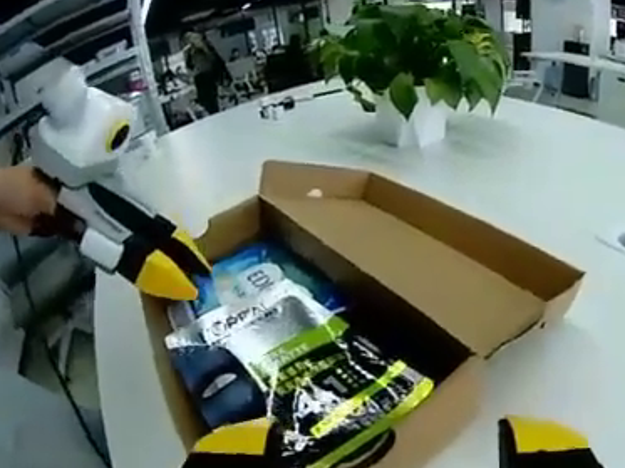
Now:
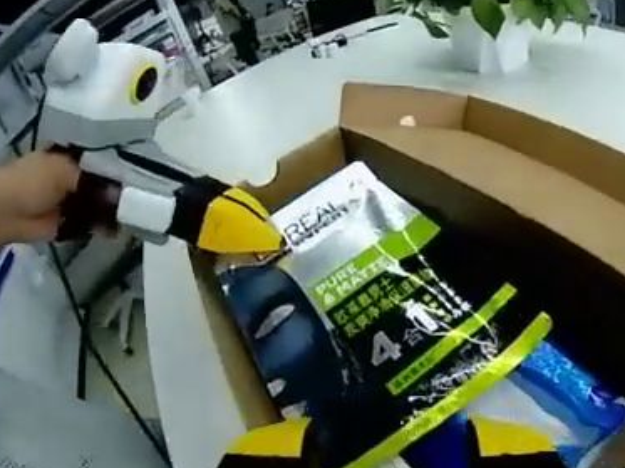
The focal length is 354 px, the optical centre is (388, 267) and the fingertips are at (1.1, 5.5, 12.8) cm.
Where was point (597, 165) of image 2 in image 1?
[468, 234]
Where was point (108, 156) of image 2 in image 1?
[81, 195]
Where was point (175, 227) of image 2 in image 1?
[121, 266]
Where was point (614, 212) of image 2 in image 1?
[471, 272]
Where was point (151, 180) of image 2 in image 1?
[109, 225]
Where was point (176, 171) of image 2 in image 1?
[133, 210]
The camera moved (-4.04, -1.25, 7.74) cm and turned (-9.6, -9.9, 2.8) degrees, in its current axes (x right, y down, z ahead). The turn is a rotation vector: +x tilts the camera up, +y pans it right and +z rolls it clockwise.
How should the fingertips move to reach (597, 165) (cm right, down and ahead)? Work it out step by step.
Match in image 1: (468, 234)
Lens distortion: too large to triangulate
Estimated depth ≈ 24.8 cm
Right of the camera ≈ 17.3 cm
Down from the camera ≈ -8.5 cm
Offset = (right, down, depth) − fingertips = (17.3, -8.5, 24.8) − (1.1, 5.5, 12.8) = (16.2, -14.0, 12.0) cm
Would closing now pinch that exact spot? no
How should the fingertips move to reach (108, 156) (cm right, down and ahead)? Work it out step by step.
Match in image 1: (81, 195)
Lens distortion: too large to triangulate
Estimated depth ≈ 14.7 cm
Right of the camera ≈ -16.0 cm
Down from the camera ≈ -6.3 cm
Offset = (right, down, depth) − fingertips = (-16.0, -6.3, 14.7) − (1.1, 5.5, 12.8) = (-17.1, -11.8, 1.9) cm
Would closing now pinch that exact spot? no
